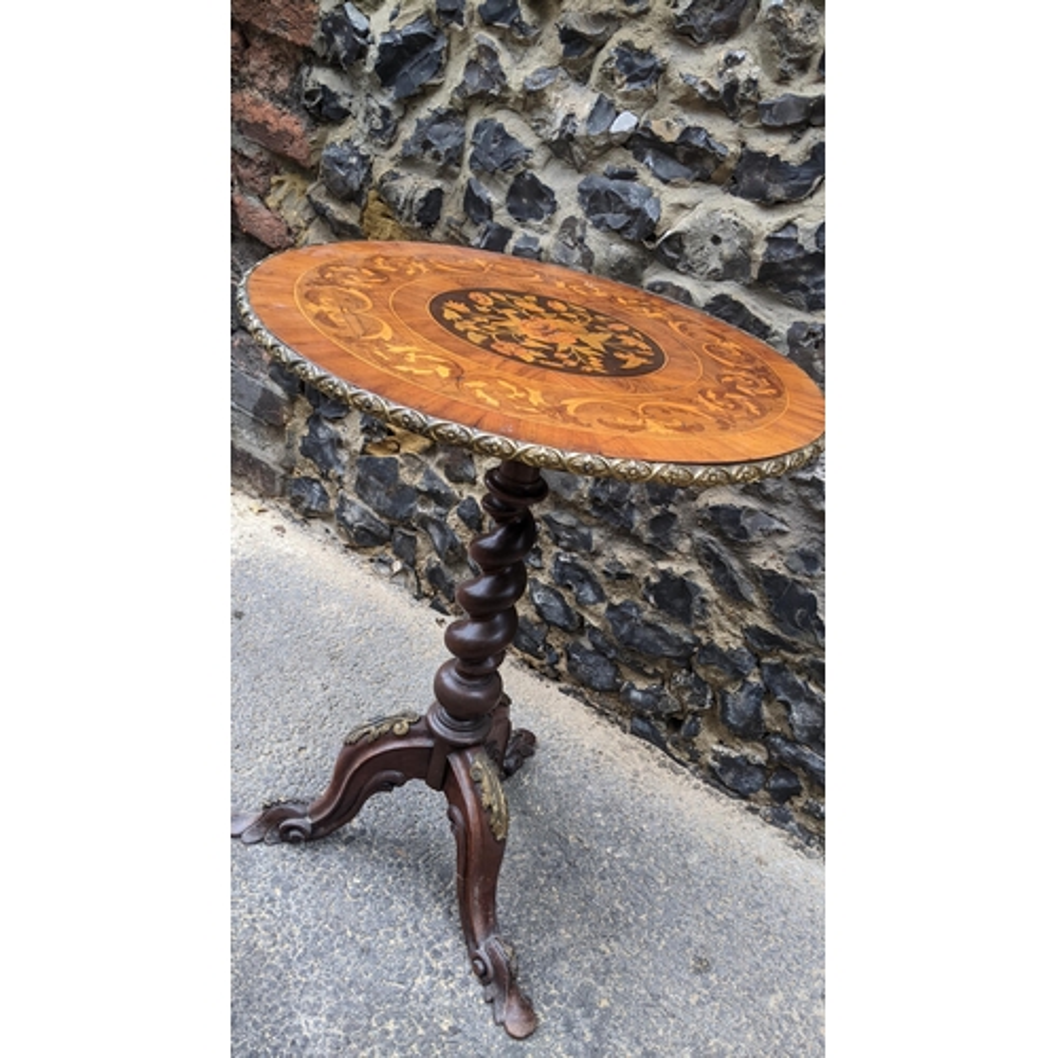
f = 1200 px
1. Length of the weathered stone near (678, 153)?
It measures roughly 0.12 metres.
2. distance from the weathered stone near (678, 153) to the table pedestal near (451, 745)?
Roughly 0.75 metres in a straight line.
